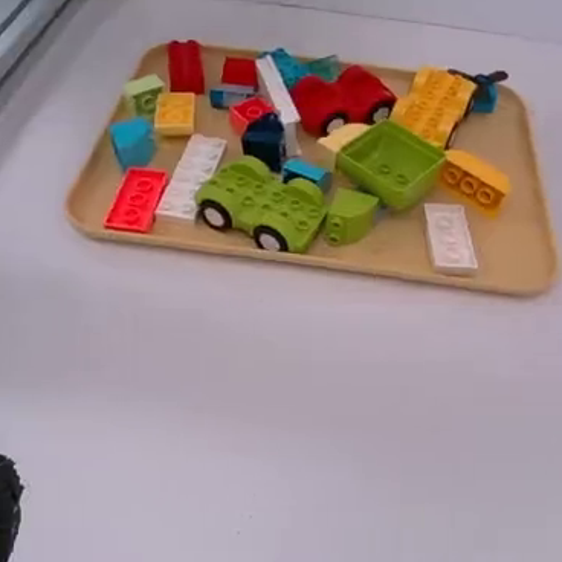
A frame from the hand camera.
### If I poke the tan tray at x=513, y=243 on its right side, will it slide toward the centre of the photo?
yes

### Is pulling the green box-shaped block at x=388, y=161 to the right in the photo a way to move it away from the green car at x=246, y=199?
yes

### Which way should the wrist camera pan, right or left, to bring the tan tray at x=513, y=243 to the middle of the image?
right

### If the red car at x=358, y=98 were exchanged with the green car at x=246, y=199, would the red car at x=358, y=98 have to travel leftward in the camera's view?
yes

